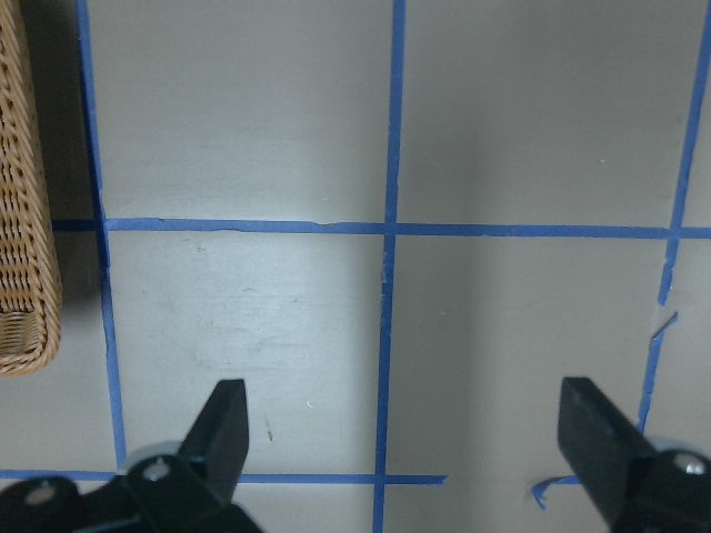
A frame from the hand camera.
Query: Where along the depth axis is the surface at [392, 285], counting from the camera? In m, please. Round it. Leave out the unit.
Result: 0.44
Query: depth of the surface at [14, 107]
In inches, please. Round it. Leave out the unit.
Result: 13
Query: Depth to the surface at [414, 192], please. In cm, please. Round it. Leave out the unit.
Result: 42
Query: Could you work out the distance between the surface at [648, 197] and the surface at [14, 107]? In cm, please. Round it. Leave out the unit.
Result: 47
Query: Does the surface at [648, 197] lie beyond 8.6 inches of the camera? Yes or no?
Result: yes
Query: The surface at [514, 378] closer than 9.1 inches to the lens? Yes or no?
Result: no
